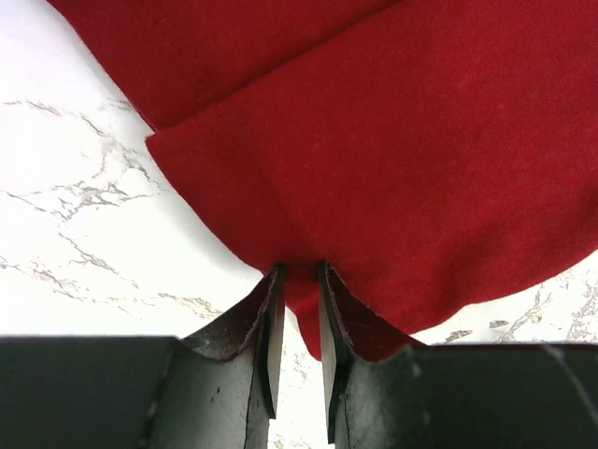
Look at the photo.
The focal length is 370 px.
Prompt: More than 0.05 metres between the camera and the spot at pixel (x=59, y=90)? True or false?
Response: True.

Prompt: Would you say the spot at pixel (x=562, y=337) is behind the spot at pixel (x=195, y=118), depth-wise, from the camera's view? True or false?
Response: True.

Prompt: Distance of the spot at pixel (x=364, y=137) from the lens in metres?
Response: Around 0.122 metres.

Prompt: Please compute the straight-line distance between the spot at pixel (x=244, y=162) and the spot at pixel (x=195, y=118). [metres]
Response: Around 0.020 metres.

